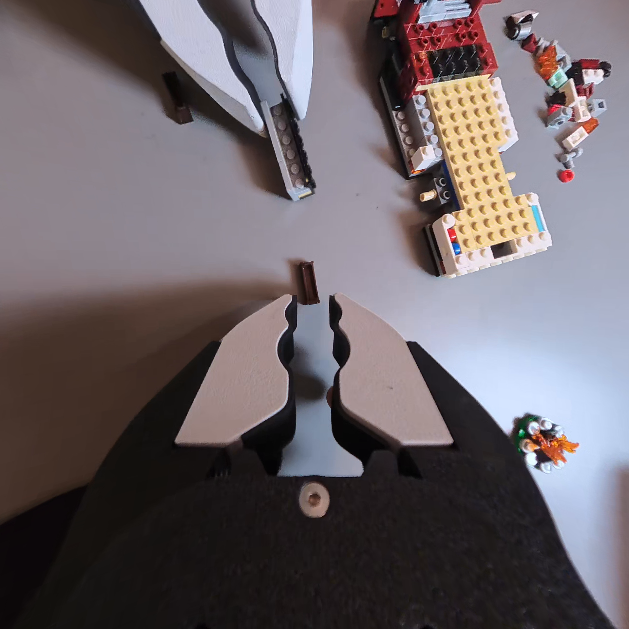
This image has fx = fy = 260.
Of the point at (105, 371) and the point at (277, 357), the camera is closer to the point at (277, 357).
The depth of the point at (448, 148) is 15 cm.
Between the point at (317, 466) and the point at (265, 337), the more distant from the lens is the point at (317, 466).
